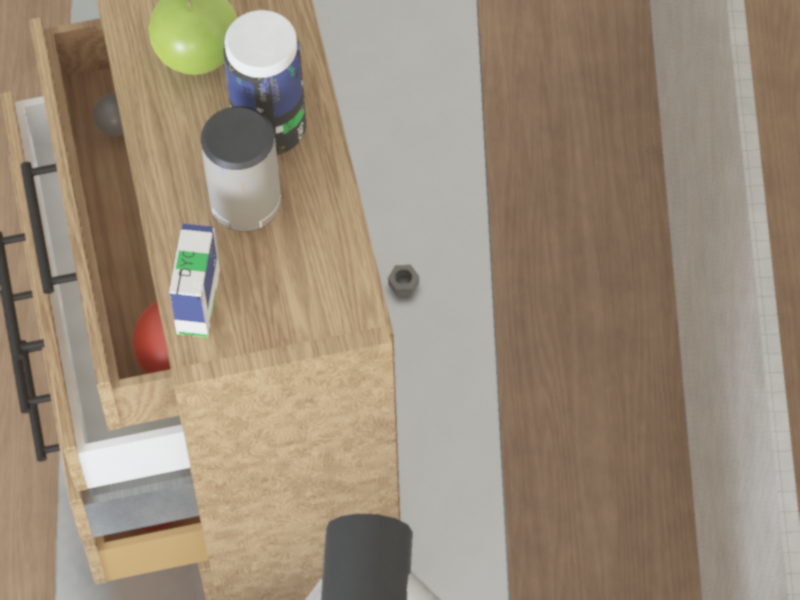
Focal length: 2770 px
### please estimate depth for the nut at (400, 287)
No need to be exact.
11 feet.

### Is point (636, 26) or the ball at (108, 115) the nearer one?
The ball at (108, 115).

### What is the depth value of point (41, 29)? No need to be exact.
9 feet.

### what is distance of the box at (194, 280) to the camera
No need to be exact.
8 feet.

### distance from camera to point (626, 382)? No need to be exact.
13 feet.

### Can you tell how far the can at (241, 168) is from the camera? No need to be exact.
8 feet.

